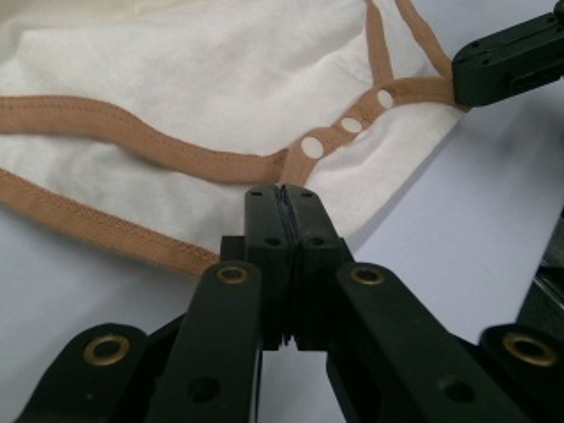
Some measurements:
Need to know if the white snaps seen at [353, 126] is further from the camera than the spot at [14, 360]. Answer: yep
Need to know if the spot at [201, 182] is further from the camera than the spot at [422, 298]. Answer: nope
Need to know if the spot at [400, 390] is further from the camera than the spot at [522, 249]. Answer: nope
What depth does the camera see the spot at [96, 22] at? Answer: Looks like 14.6 centimetres.
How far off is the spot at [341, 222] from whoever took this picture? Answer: I'd say 14.0 centimetres.
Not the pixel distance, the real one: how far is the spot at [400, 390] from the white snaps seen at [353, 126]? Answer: Roughly 13.7 centimetres in a straight line.
